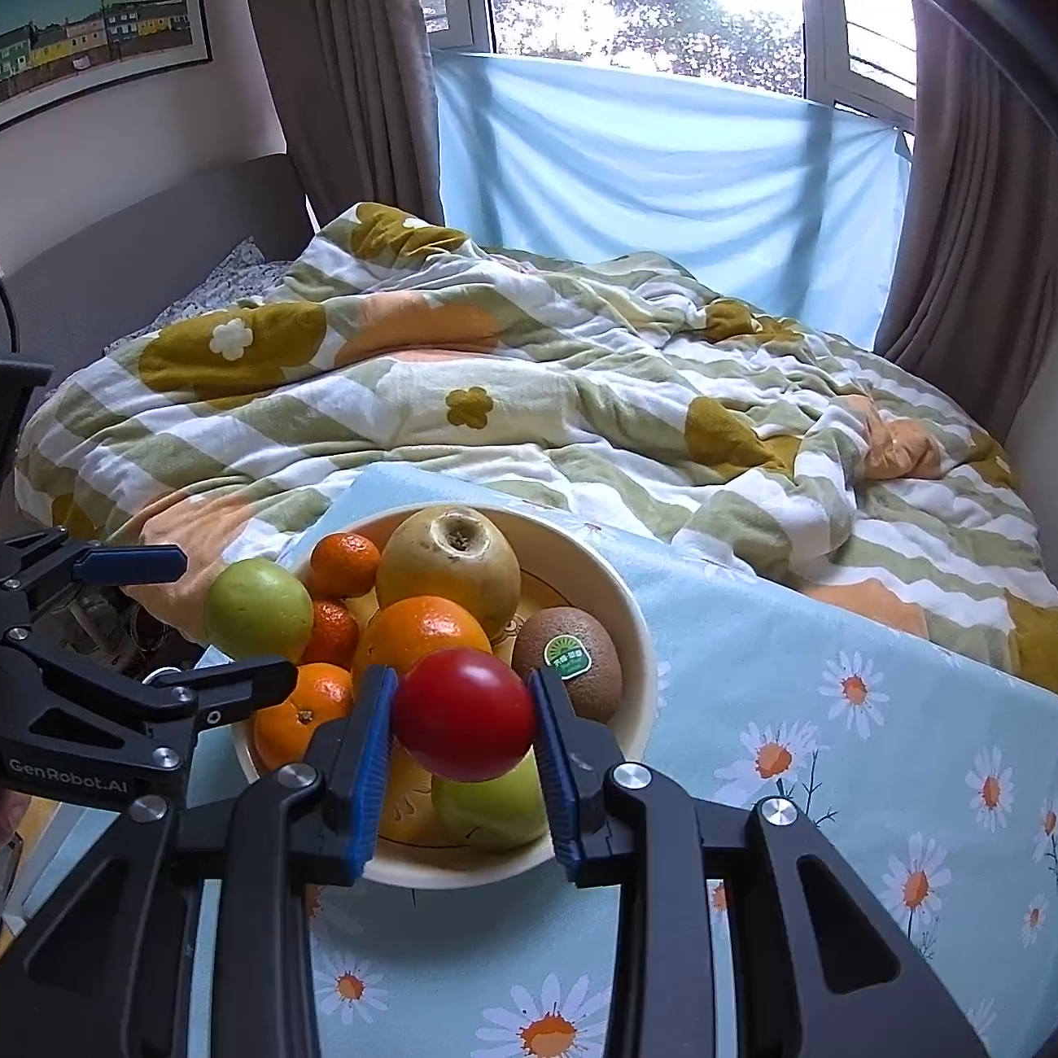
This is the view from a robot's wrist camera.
To grasp the small red tomato, the gripper must open about three centimetres.
Of the kiwi and the small red tomato, the camera is farther from the kiwi.
